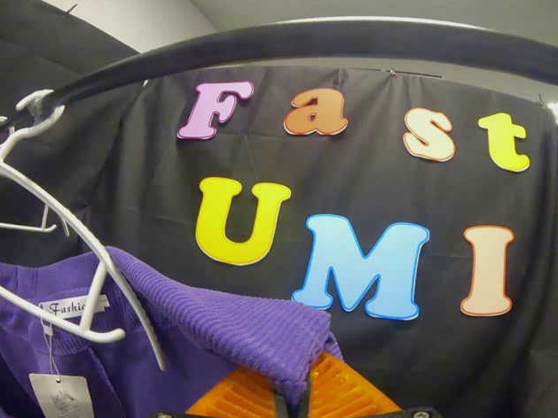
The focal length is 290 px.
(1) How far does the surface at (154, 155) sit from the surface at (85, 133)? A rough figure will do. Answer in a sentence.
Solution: Between the surface at (85, 133) and the surface at (154, 155), the distance is 389 mm.
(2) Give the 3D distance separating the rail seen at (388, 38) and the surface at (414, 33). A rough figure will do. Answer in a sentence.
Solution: The straight-line distance between the rail seen at (388, 38) and the surface at (414, 33) is 10 mm.
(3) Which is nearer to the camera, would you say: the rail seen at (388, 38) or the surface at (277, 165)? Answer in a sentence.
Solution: Of the rail seen at (388, 38) and the surface at (277, 165), the shallower in depth is the rail seen at (388, 38).
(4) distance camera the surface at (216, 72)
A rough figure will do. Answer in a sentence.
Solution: The distance between the lens and the surface at (216, 72) is 1144 mm.
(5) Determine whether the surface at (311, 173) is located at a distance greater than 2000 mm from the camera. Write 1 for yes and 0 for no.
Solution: 0
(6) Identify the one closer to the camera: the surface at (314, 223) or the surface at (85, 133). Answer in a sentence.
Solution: Weighing the surface at (314, 223) against the surface at (85, 133) for camera distance, the nearer is the surface at (314, 223).
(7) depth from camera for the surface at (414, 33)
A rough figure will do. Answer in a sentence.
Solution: The surface at (414, 33) lies at roughly 71 mm from the camera.
